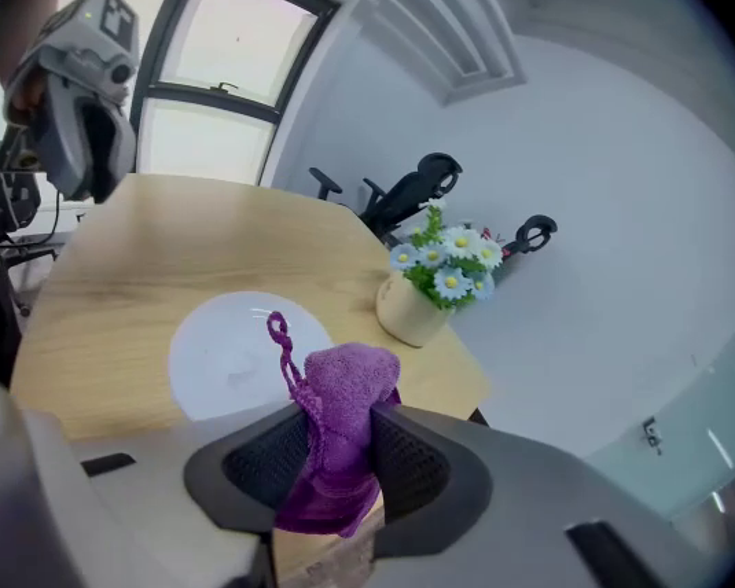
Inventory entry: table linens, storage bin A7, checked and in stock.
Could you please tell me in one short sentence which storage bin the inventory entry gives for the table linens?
The table linens are listed in storage bin A7.
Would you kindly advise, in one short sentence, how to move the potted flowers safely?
Hold the pot firmly by its sides and keep it upright, without pulling on the flowers.
I want the depth gap: how far behind the cloth @ <344, 386> is the plate @ <230, 351>? Measure in cm. Return JSON.
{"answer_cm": 5.7}
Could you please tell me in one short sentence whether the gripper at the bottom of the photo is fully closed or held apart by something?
Its jaws are held apart by something gripped between them.
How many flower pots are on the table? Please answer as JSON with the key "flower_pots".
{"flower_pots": 1}
